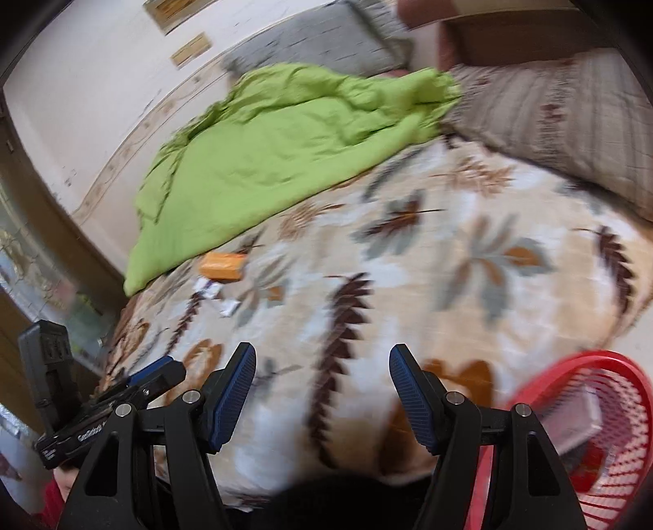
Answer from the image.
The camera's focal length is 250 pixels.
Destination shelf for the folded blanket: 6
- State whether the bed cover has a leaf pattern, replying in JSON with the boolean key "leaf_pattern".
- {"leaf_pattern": true}
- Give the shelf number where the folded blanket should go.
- Shelf 6
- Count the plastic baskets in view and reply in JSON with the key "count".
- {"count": 1}
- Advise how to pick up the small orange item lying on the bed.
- Pinch its sides gently and lift
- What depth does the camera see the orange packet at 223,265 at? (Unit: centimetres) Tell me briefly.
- The z-distance from the camera to the orange packet at 223,265 is 47.1 cm.
